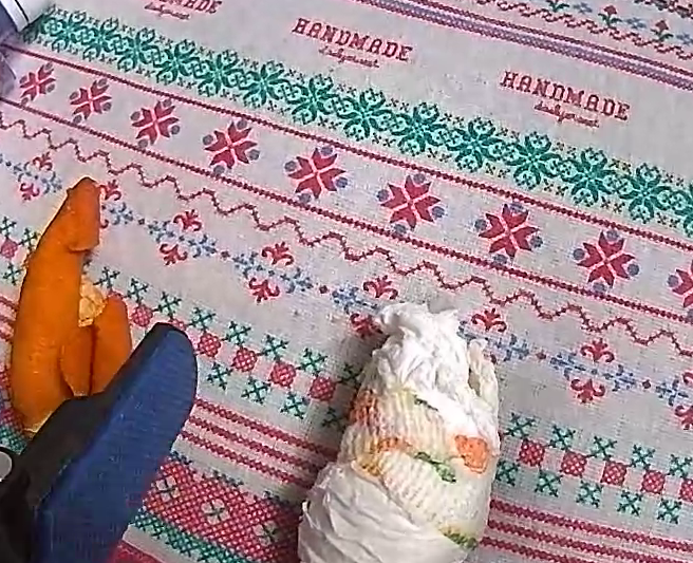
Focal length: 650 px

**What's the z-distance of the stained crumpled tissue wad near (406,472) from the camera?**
It's 5.4 inches away.

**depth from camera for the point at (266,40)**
Depth: 8.2 inches.

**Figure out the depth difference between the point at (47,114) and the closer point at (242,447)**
I'd say 1.5 inches.

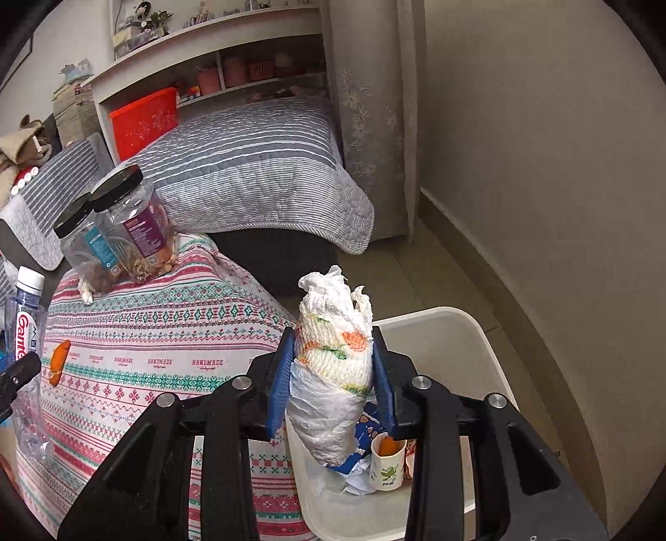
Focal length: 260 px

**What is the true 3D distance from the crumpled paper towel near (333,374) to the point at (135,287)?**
Best guess: 15.7 inches.

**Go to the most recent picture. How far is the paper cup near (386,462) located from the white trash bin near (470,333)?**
I'd say 8.2 inches.

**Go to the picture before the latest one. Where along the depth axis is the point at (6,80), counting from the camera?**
Approximately 8.3 inches.

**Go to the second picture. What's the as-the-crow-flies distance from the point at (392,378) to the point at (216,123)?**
They're about 26.9 inches apart.

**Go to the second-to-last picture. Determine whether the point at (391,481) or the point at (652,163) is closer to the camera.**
The point at (391,481) is closer to the camera.

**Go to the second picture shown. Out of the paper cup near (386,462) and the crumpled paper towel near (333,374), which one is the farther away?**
Probably the paper cup.

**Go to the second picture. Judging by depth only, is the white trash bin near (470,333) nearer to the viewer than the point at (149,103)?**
Yes.

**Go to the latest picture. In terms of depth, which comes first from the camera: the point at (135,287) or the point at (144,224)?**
The point at (144,224) is closer.

